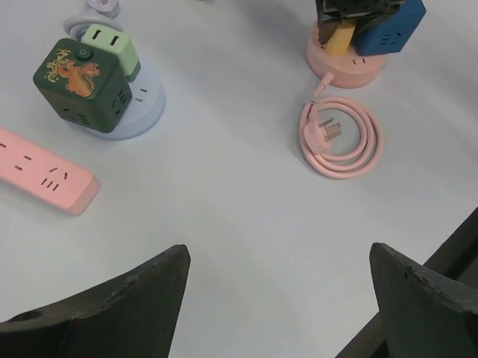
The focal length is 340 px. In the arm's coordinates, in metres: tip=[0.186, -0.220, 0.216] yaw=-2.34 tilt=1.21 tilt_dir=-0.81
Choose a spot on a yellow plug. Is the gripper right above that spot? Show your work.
Yellow plug: at (336, 47)
Where the gripper would land: (257, 294)
Gap right in the image ≈ 0.086 m
Gap up in the image ≈ 0.279 m
Image right, in the arm's axes = (cos(yaw), sin(yaw)) = (cos(-2.34), sin(-2.34)) = (-0.696, -0.718)
Image up, in the arm's axes = (-sin(yaw), cos(yaw)) = (0.718, -0.696)
Move = gap right × image right + gap up × image up = 0.086 × (-0.696, -0.718) + 0.279 × (0.718, -0.696) = (0.140, -0.256) m
Goal = tip + move = (0.186, -0.220) + (0.140, -0.256) = (0.326, -0.476) m
Length of the move = √(0.140² + (-0.256)²) = 0.292 m
Lined up (within 0.02 m)? 0.292 ≥ 0.02, so no
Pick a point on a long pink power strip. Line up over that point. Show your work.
Long pink power strip: at (30, 167)
Where the gripper would land: (257, 294)
Gap right in the image ≈ -0.224 m
Gap up in the image ≈ 0.116 m
Image right, in the arm's axes = (cos(yaw), sin(yaw)) = (cos(-2.34), sin(-2.34)) = (-0.696, -0.718)
Image up, in the arm's axes = (-sin(yaw), cos(yaw)) = (0.718, -0.696)
Move = gap right × image right + gap up × image up = -0.224 × (-0.696, -0.718) + 0.116 × (0.718, -0.696) = (0.239, 0.080) m
Goal = tip + move = (0.186, -0.220) + (0.239, 0.080) = (0.425, -0.140) m
Length of the move = √(0.239² + 0.080²) = 0.252 m
Lined up before moving (within 0.02 m)? 0.252 ≥ 0.02, so no
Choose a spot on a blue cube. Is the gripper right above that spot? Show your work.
Blue cube: at (386, 38)
Where the gripper would land: (257, 294)
Gap right in the image ≈ 0.145 m
Gap up in the image ≈ 0.288 m
Image right, in the arm's axes = (cos(yaw), sin(yaw)) = (cos(-2.34), sin(-2.34)) = (-0.696, -0.718)
Image up, in the arm's axes = (-sin(yaw), cos(yaw)) = (0.718, -0.696)
Move = gap right × image right + gap up × image up = 0.145 × (-0.696, -0.718) + 0.288 × (0.718, -0.696) = (0.106, -0.305) m
Goal = tip + move = (0.186, -0.220) + (0.106, -0.305) = (0.292, -0.525) m
Length of the move = √(0.106² + (-0.305)²) = 0.323 m
Lined up (within 0.02 m)? 0.323 ≥ 0.02, so no
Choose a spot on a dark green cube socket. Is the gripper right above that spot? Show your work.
Dark green cube socket: at (80, 78)
Where the gripper would land: (257, 294)
Gap right in the image ≈ -0.160 m
Gap up in the image ≈ 0.174 m
Image right, in the arm's axes = (cos(yaw), sin(yaw)) = (cos(-2.34), sin(-2.34)) = (-0.696, -0.718)
Image up, in the arm's axes = (-sin(yaw), cos(yaw)) = (0.718, -0.696)
Move = gap right × image right + gap up × image up = -0.160 × (-0.696, -0.718) + 0.174 × (0.718, -0.696) = (0.236, -0.006) m
Goal = tip + move = (0.186, -0.220) + (0.236, -0.006) = (0.422, -0.226) m
Length of the move = √(0.236² + (-0.006)²) = 0.236 m
Lined up (within 0.02 m)? 0.236 ≥ 0.02, so no
